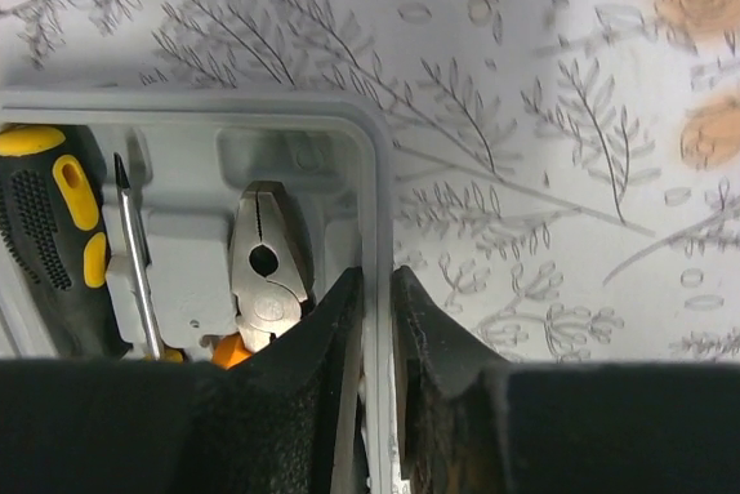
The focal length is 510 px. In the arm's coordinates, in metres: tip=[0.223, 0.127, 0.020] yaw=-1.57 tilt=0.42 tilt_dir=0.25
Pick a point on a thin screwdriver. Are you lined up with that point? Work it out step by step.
Thin screwdriver: at (133, 227)
Spot straight below the gripper: (383, 248)
Offset right in the picture ≈ -0.074 m
Offset up in the picture ≈ 0.013 m
Picture right, in the arm's axes = (cos(yaw), sin(yaw)) = (cos(-1.57), sin(-1.57)) = (0.001, -1.000)
Picture up, in the arm's axes = (-sin(yaw), cos(yaw)) = (1.000, 0.001)
Move = offset right × picture right + offset up × picture up = -0.074 × (0.001, -1.000) + 0.013 × (1.000, 0.001) = (0.013, 0.074) m
New position = tip + move = (0.223, 0.127) + (0.013, 0.074) = (0.236, 0.201) m
Distance to move = √(0.013² + 0.074²) = 0.075 m
Lined up (within 0.02 m)? 0.075 ≥ 0.02, so no
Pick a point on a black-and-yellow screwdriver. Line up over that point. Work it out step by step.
Black-and-yellow screwdriver: at (44, 192)
Spot straight below the gripper: (383, 248)
Offset right in the picture ≈ -0.094 m
Offset up in the picture ≈ 0.026 m
Picture right, in the arm's axes = (cos(yaw), sin(yaw)) = (cos(-1.57), sin(-1.57)) = (0.001, -1.000)
Picture up, in the arm's axes = (-sin(yaw), cos(yaw)) = (1.000, 0.001)
Move = offset right × picture right + offset up × picture up = -0.094 × (0.001, -1.000) + 0.026 × (1.000, 0.001) = (0.026, 0.094) m
New position = tip + move = (0.223, 0.127) + (0.026, 0.094) = (0.249, 0.221) m
Distance to move = √(0.026² + 0.094²) = 0.098 m
Lined up to begin with (within 0.02 m)? 0.098 ≥ 0.02, so no
